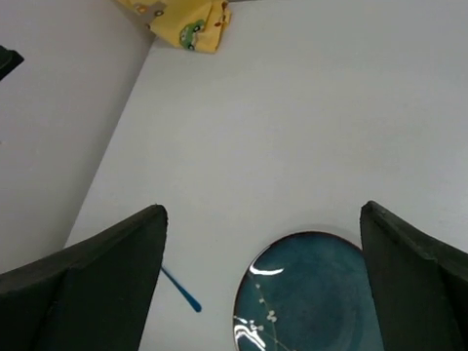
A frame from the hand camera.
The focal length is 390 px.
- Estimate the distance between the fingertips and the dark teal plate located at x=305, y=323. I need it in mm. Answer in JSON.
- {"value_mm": 391}
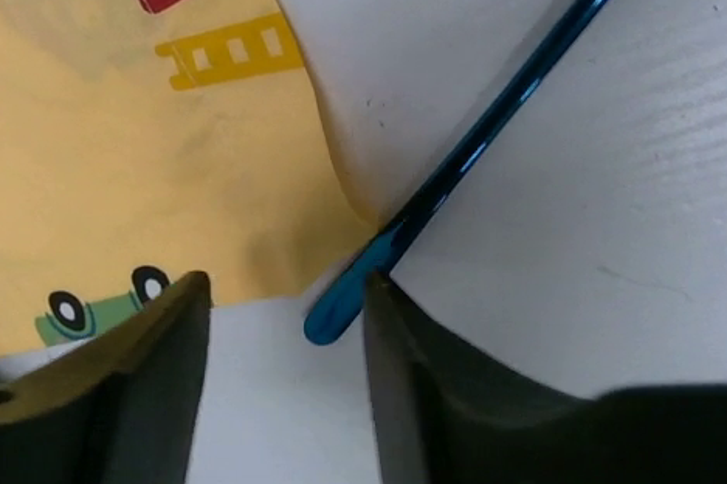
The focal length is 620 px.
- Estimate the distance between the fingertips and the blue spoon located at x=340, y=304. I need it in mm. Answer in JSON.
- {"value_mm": 30}
